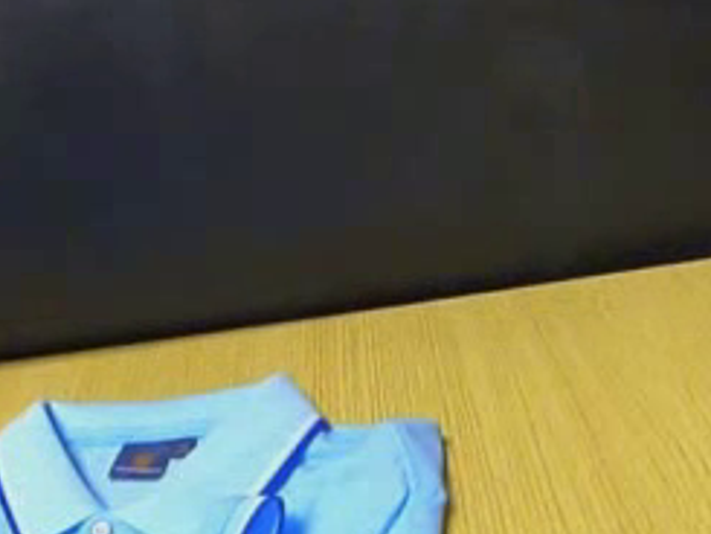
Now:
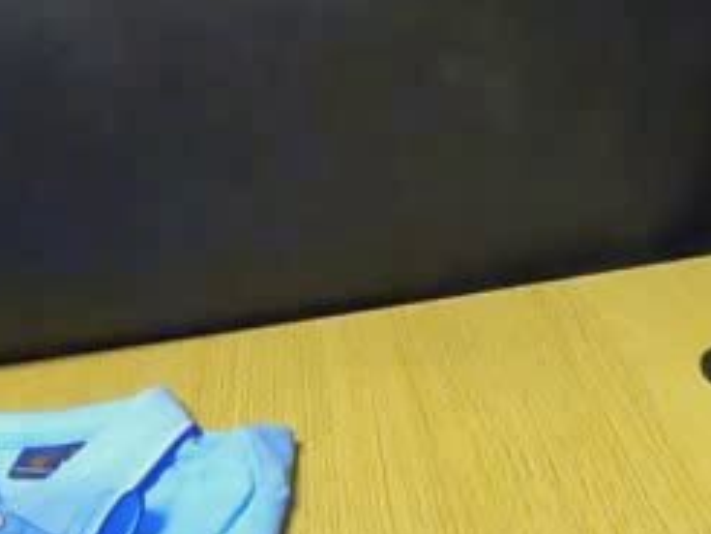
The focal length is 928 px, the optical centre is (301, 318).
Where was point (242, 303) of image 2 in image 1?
[362, 283]
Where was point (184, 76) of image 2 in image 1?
[310, 29]
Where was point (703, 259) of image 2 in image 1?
out of view
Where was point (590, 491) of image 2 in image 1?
out of view
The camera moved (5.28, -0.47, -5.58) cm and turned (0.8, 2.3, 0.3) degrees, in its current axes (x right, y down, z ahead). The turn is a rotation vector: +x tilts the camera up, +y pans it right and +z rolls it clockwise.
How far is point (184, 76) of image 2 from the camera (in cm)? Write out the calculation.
In image 1: (310, 29)
Lens distortion: too large to triangulate
Depth ≈ 51.3 cm
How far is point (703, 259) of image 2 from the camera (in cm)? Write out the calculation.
In image 1: out of view, so can't triangulate
Depth ≈ 59.5 cm
